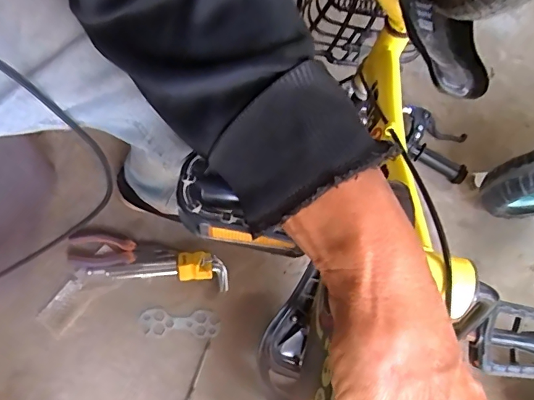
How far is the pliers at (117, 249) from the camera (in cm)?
73.6
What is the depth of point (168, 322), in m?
0.714
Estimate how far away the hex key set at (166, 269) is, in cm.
71.9
